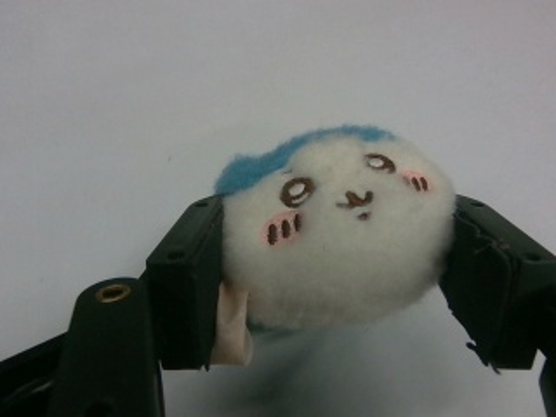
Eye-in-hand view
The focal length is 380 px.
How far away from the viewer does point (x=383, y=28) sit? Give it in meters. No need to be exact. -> 0.23
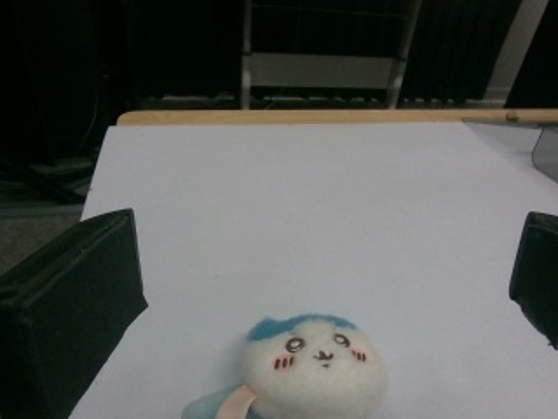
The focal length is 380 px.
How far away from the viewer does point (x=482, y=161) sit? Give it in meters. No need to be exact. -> 0.41
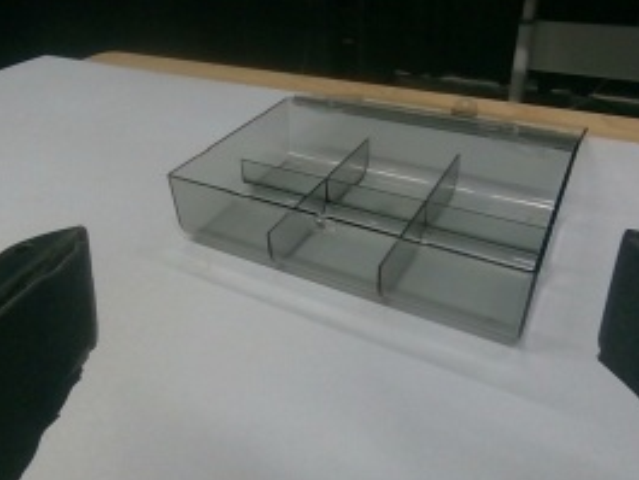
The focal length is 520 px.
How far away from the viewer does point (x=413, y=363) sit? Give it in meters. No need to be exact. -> 0.22
